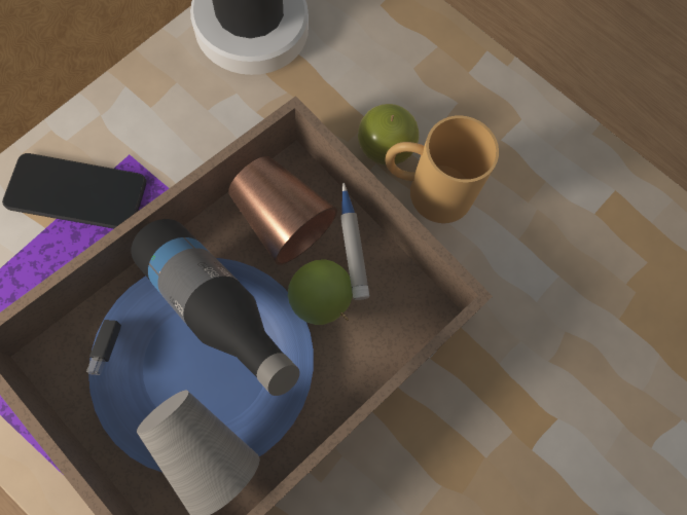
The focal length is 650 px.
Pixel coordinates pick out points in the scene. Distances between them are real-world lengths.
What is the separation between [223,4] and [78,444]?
0.48m

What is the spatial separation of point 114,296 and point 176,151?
0.18 m

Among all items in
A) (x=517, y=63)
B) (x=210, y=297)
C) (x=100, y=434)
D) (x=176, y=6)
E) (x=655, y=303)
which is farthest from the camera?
(x=176, y=6)

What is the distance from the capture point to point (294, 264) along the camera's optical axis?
2.379 feet

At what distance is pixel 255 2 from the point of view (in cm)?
72.2

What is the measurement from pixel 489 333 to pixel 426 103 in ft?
0.97

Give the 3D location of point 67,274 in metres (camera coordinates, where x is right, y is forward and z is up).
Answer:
(-0.261, 0.637, -0.017)

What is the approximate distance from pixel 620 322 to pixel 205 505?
0.48 metres

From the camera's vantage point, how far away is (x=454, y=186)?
65.6cm

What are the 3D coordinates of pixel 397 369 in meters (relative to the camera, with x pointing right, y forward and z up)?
(0.058, 0.694, -0.120)

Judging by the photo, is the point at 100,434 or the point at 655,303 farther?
the point at 655,303

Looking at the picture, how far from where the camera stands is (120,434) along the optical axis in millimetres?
645

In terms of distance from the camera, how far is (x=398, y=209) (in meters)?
0.67

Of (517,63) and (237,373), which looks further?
(517,63)

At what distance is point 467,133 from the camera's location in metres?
0.69

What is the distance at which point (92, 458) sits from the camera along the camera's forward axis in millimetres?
651

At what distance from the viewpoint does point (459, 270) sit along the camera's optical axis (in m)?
0.66

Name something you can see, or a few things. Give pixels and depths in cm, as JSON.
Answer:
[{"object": "cup", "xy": [281, 209], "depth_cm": 65.8}, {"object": "marker", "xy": [354, 249], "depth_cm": 66.1}, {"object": "plug", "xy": [103, 346], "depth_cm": 65.0}, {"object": "phone", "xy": [73, 190], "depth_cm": 73.5}]
